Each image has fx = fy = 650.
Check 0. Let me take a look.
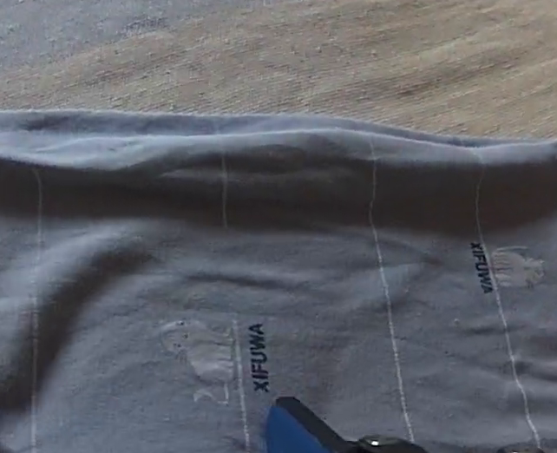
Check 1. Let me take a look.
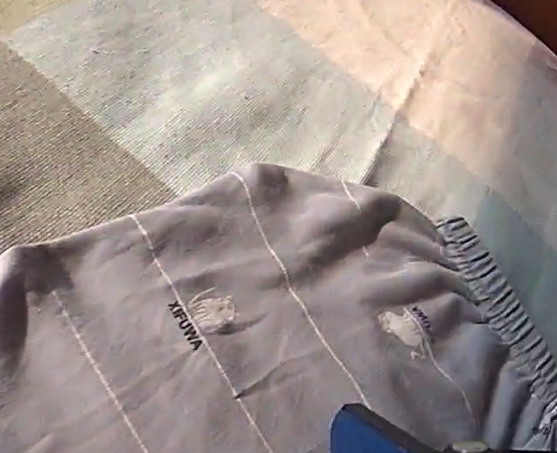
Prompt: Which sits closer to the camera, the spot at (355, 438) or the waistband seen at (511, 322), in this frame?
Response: spot at (355, 438)

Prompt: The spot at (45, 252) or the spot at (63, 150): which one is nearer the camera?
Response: spot at (45, 252)

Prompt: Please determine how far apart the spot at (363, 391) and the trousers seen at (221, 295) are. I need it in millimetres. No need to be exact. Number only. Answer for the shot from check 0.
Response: 48

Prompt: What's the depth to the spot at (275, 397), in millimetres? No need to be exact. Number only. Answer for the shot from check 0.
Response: 168

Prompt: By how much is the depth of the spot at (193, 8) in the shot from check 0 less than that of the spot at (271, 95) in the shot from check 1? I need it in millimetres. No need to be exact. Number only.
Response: 98

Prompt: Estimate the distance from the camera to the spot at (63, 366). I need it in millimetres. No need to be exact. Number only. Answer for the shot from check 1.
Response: 196

